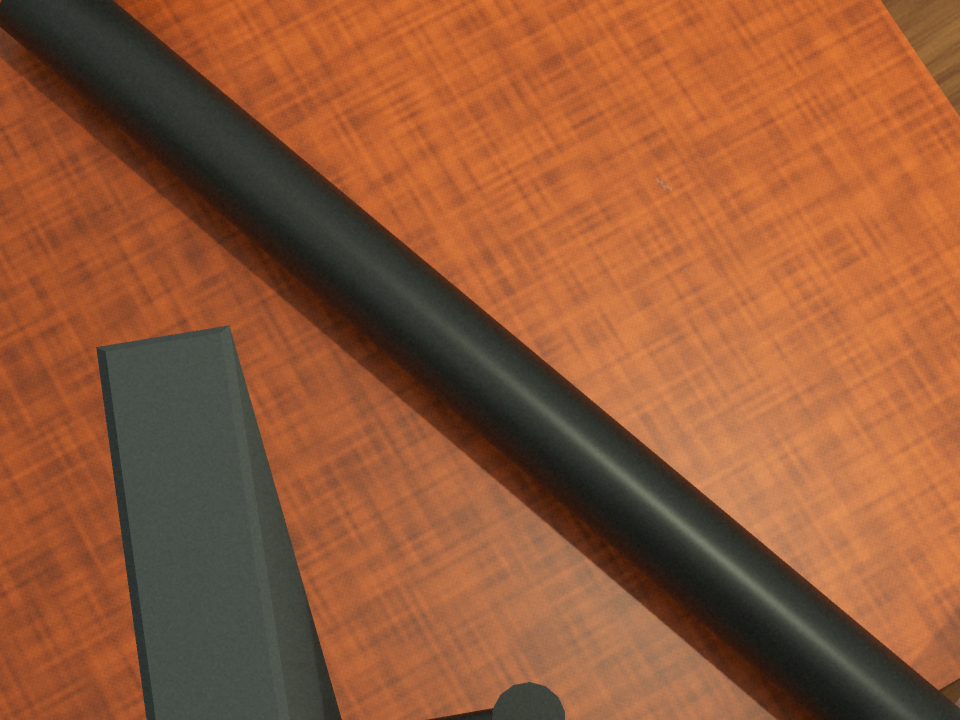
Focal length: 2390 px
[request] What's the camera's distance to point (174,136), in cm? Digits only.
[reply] 60.6
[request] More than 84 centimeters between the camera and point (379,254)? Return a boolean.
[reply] false
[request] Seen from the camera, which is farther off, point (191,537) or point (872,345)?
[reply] point (872,345)
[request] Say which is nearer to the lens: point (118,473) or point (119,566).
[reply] point (118,473)
